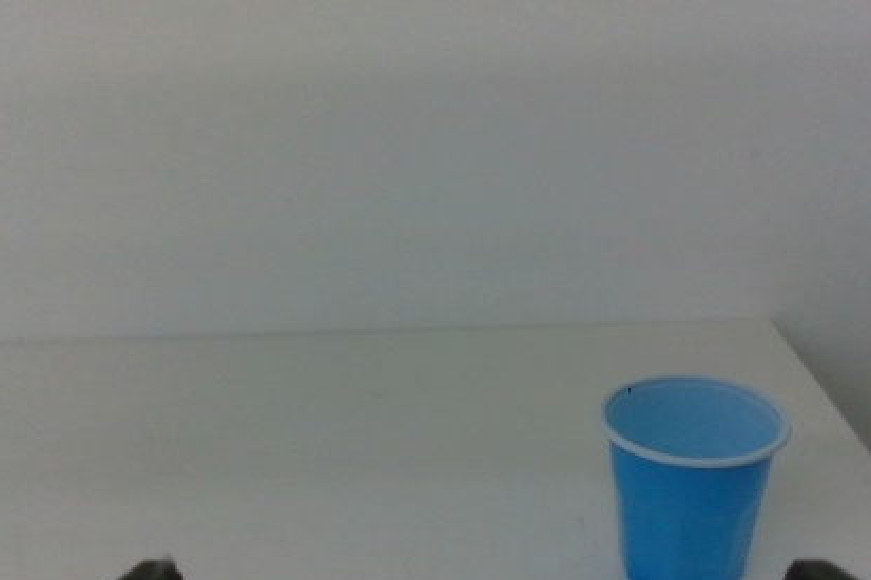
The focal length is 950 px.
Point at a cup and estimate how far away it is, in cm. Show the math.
Pixel: (697, 431)
Endpoints: (616, 499), (766, 479)
Apparent size = sqrt((766 - 616)**2 + (499 - 479)**2) = 151 px
Actual size ~ 5.8 cm
Distance from the camera = focal length * actual size / apparent size = 950 * 5.8 / 151 = 36.5 cm
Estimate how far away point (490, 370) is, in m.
0.602
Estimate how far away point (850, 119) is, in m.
0.595
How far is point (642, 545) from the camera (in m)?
0.388
